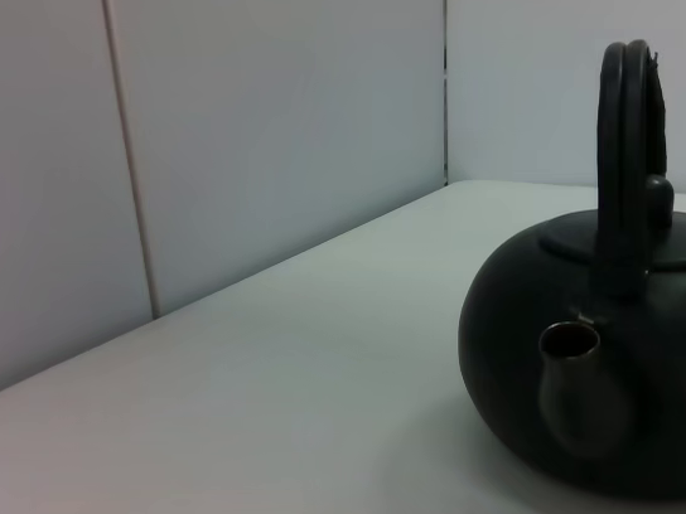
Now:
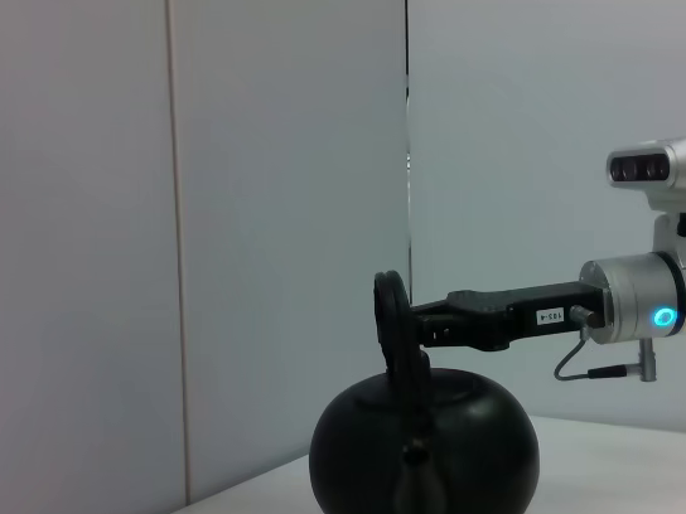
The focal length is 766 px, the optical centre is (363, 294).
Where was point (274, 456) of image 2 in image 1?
[271, 250]
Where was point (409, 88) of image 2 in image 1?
out of view
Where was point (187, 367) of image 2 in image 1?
[130, 129]
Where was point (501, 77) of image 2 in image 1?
out of view
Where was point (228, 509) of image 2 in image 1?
[209, 324]
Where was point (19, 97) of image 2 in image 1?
out of view
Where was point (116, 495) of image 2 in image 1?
[44, 313]
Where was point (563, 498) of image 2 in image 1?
hidden
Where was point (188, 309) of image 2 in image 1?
[121, 39]
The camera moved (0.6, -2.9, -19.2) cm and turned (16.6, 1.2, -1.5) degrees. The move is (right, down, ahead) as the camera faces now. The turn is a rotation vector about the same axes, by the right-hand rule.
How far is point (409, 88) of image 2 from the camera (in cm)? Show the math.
Same point in image 1: out of view, so can't triangulate
Depth: about 94.1 cm
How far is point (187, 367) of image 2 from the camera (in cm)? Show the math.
Same point in image 1: (130, 129)
Lens distortion: small
Corrected for the turn = (130, 129) rotated by (-16.6, -1.2, 1.5) degrees = (119, 347)
Parallax in x = 119 - 187 = -68 px
Pixels from centre = 119 - 363 = -244 px
Depth = (focal length * move right - pixels from centre * move ahead) / parallax = (766 * 0.6 - (-244) * (-19.2)) / (-68) = (459.6 - 4684.8) / (-68) = -4225.2 / (-68) = 62.1 cm
